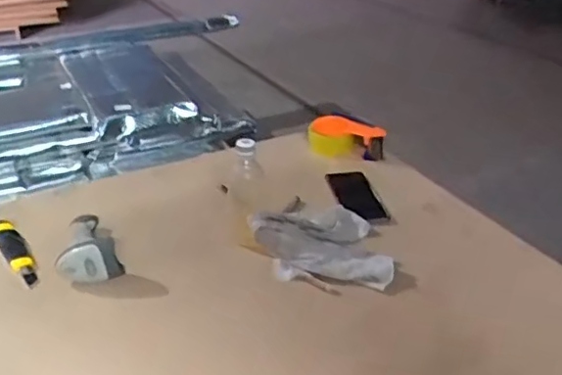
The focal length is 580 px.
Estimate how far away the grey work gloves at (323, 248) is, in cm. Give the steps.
Opposite edges: (259, 244), (391, 257)
Physical size ≈ 21.0 cm
Apparent size = √((391 - 259)² + (257 - 244)²) = 133 px
Depth = focal length × physical size / apparent size = 580 × 21.0 / 133 = 91.6 cm
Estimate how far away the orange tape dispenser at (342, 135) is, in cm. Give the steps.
Opposite edges: (307, 127), (385, 136)
Physical size ≈ 16.7 cm
Apparent size = √((385 - 307)² + (136 - 127)²) = 79 px
Depth = focal length × physical size / apparent size = 580 × 16.7 / 79 = 122.6 cm
